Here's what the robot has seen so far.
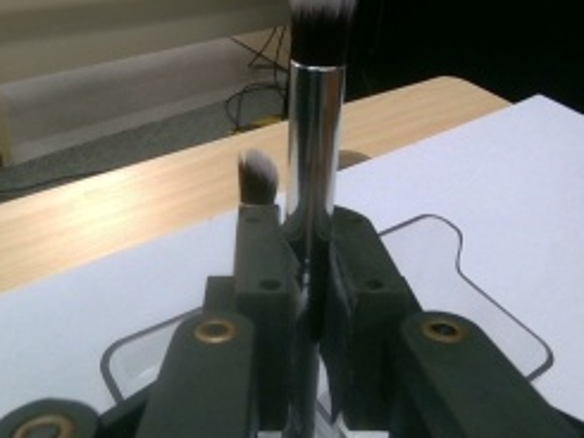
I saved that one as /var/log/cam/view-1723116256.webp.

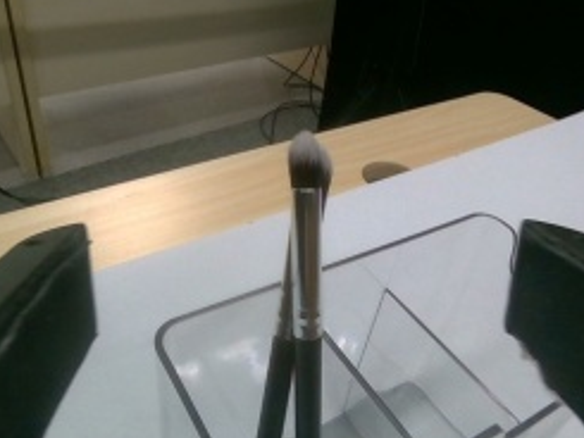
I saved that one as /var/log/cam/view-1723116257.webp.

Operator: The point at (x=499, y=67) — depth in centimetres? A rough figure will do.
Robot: 119 cm or so.
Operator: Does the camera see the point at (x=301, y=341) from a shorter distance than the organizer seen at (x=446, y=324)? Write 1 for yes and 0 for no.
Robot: 1
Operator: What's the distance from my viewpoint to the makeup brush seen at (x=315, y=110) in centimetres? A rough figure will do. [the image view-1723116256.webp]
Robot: Roughly 8 cm.
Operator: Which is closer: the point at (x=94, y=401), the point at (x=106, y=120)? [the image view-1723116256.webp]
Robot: The point at (x=94, y=401), by the look of it.
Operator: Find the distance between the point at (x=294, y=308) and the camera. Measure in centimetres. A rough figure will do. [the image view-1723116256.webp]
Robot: 8 cm, roughly.
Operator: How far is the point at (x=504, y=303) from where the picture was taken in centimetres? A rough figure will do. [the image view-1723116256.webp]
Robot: Maybe 31 cm.
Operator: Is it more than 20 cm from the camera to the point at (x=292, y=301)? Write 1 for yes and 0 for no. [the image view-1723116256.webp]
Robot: 0
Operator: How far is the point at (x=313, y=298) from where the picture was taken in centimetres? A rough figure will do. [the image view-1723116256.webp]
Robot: I'd say 9 cm.
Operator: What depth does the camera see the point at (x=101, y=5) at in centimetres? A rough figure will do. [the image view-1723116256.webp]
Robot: Depth: 130 cm.
